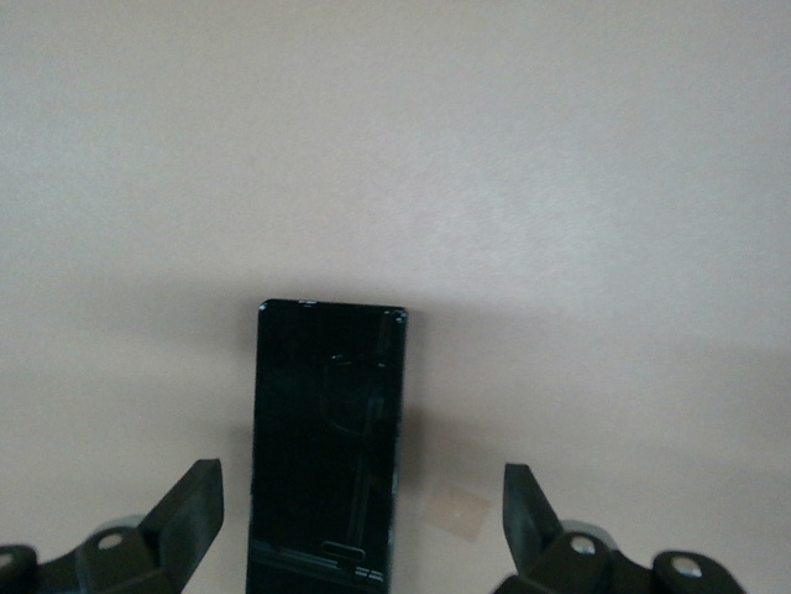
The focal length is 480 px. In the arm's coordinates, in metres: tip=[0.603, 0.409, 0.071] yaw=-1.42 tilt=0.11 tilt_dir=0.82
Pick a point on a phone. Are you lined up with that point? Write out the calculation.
Phone: at (328, 438)
Spot straight below the gripper: (381, 428)
Error right in the image ≈ -0.025 m
Error up in the image ≈ -0.005 m
Image right, in the arm's axes = (cos(yaw), sin(yaw)) = (cos(-1.42), sin(-1.42)) = (0.150, -0.989)
Image up, in the arm's axes = (-sin(yaw), cos(yaw)) = (0.989, 0.150)
Move = error right × image right + error up × image up = -0.025 × (0.150, -0.989) + (-0.005) × (0.989, 0.150) = (-0.009, 0.024) m
New position = tip + move = (0.603, 0.409) + (-0.009, 0.024) = (0.594, 0.433) m
Distance to move = √((-0.009)² + 0.024²) = 0.026 m
Lined up (within 0.02 m)? 0.026 ≥ 0.02, so no
